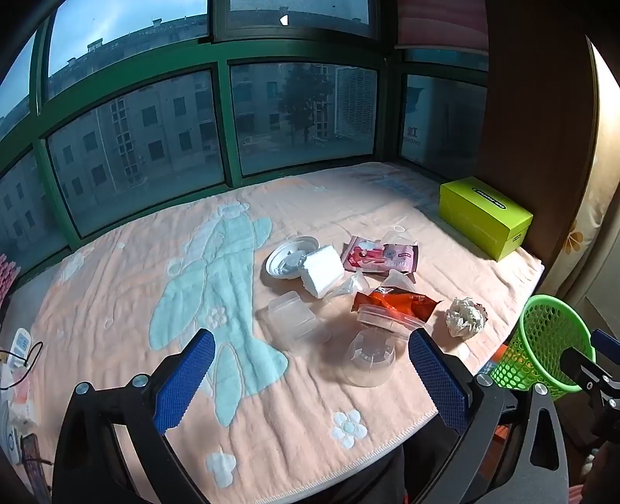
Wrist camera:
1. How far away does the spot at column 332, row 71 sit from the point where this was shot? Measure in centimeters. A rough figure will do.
62 centimeters from the camera.
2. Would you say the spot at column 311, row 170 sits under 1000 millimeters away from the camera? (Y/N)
Y
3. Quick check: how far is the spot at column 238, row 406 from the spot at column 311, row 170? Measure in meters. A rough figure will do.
It comes to 0.75 meters.
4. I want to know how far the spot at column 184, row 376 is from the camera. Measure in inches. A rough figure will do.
Maybe 3 inches.
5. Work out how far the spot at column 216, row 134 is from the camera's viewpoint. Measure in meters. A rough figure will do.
Looks like 0.59 meters.
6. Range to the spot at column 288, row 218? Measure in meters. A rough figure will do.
I'd say 0.53 meters.
